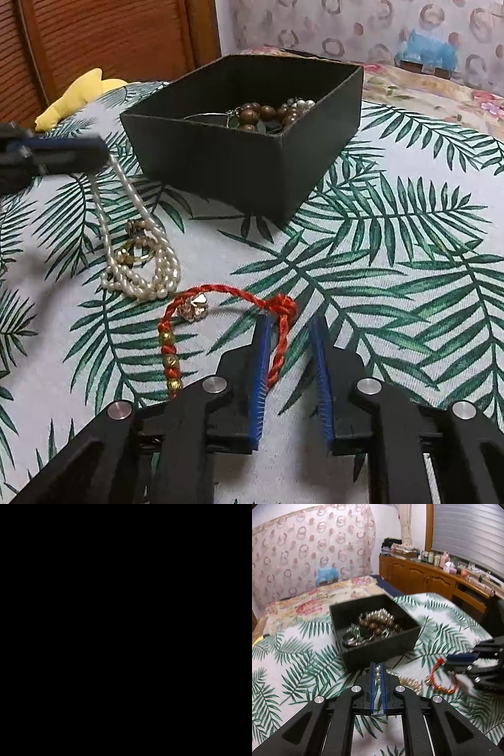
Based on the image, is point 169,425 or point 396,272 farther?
point 396,272

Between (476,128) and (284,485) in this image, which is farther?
(476,128)

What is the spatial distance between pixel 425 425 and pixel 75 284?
0.191 metres

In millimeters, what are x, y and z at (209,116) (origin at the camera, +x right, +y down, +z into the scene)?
(-38, -112, 241)

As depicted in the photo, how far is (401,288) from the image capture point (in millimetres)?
136

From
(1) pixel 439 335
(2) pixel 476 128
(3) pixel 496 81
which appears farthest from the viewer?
(3) pixel 496 81

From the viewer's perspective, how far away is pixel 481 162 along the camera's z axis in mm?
189

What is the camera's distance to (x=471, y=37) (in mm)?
1140

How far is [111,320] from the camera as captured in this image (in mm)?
151

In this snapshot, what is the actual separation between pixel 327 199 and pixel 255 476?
0.502 ft

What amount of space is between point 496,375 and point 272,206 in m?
0.143

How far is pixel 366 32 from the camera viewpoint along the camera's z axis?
1498mm

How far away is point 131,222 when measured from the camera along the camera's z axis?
0.191 metres

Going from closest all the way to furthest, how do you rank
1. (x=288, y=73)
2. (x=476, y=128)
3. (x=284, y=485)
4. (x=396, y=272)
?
(x=284, y=485) → (x=396, y=272) → (x=288, y=73) → (x=476, y=128)

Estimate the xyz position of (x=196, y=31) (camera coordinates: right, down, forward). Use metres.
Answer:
(-0.291, -1.014, 1.160)

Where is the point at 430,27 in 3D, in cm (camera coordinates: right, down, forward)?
(101.8, -136.2, 125.4)

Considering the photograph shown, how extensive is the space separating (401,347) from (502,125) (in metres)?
1.135

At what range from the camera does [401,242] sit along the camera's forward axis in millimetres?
154

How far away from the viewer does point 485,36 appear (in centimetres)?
107.3

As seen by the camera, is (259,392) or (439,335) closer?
(259,392)

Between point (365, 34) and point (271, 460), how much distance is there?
84.41 inches

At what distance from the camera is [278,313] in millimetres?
137

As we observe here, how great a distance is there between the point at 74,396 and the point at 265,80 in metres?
0.268
